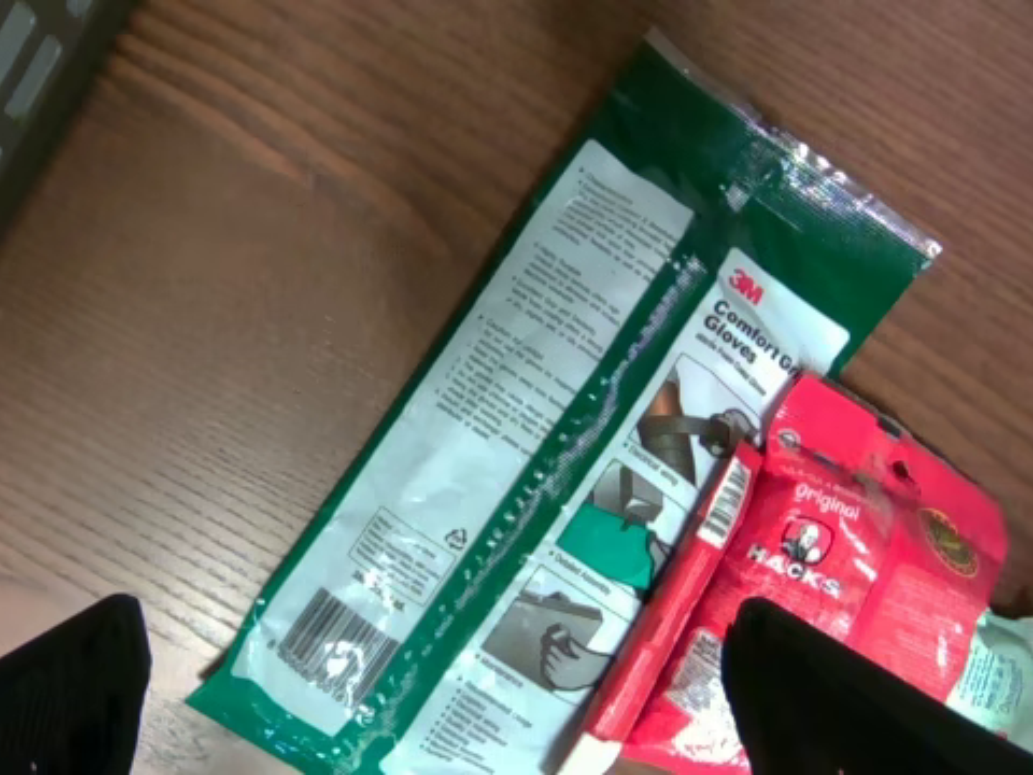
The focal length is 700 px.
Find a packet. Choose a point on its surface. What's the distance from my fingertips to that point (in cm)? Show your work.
Where the fingertips would meet: pixel (425, 636), depth ~ 9.5 cm
Packet: pixel (700, 270), depth ~ 26.3 cm
Ahead = object depth - fingertip depth = 26.3 - 9.5 = 16.8 cm
Right of the fingertips ~ 10.2 cm
Down from the fingertips ~ -7.8 cm
Straight-line distance = sqrt(ahead**2 + right**2 + down**2) = sqrt(16.8**2 + 10.2**2 + (-7.8)**2) = 21.1 cm
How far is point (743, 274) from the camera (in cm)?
26.5
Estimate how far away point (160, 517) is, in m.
0.266
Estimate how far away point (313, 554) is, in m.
0.259
